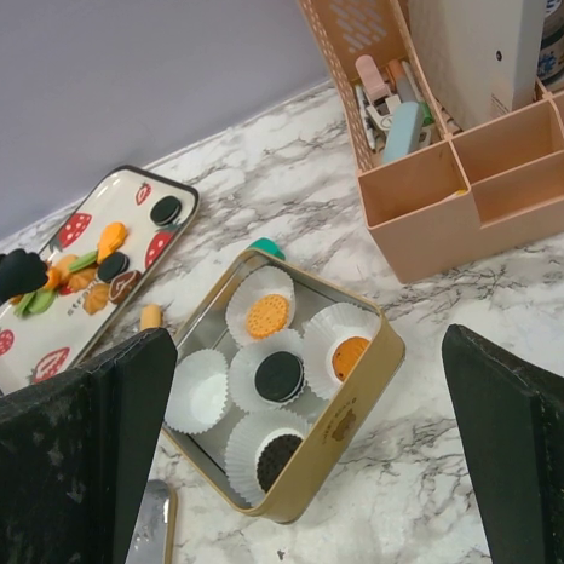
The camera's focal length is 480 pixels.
1. Reading the photo left to right like a line of English text, do you come to the strawberry-print tray @ [21, 351] before or after the photo's centre?
1. after
2. before
2
2. To slide the strawberry-print tray @ [21, 351] to the horizontal centre of the photo, which way should it move, left or right?
1. right
2. left
1
